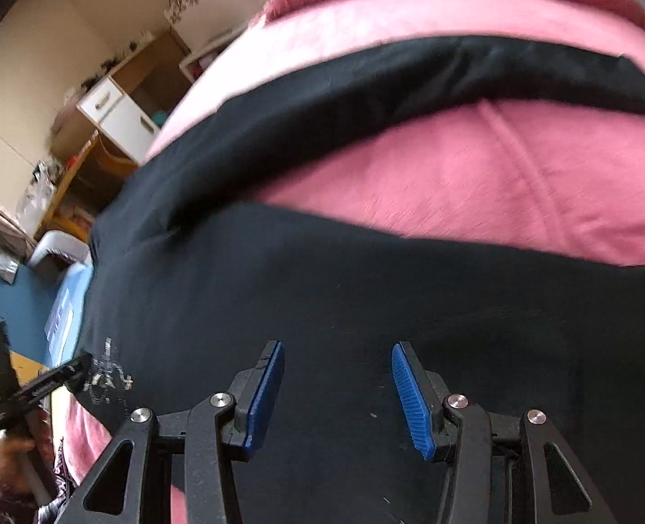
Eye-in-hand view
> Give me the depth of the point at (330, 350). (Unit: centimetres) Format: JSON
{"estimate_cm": 15.1}
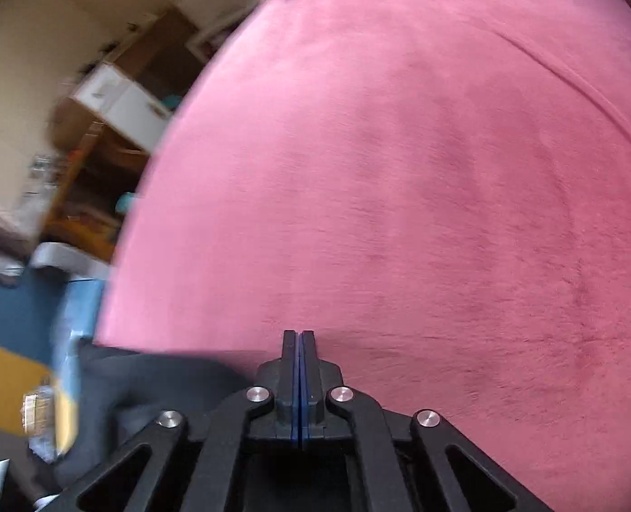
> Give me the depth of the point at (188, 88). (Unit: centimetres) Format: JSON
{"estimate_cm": 150.1}
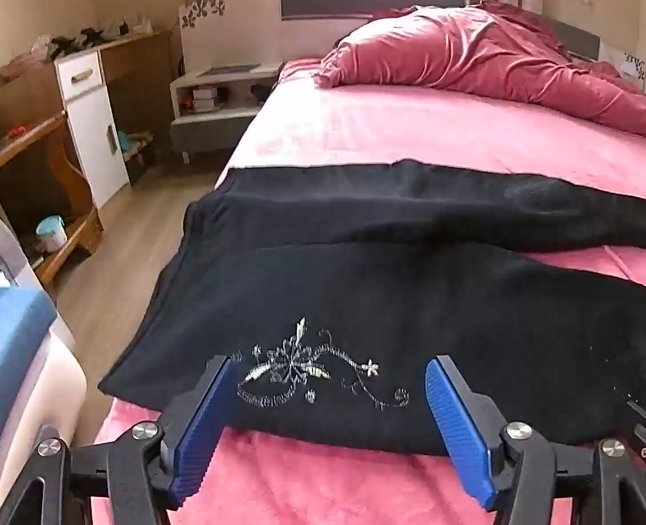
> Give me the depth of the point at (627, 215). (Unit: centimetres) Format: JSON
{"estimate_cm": 37.3}
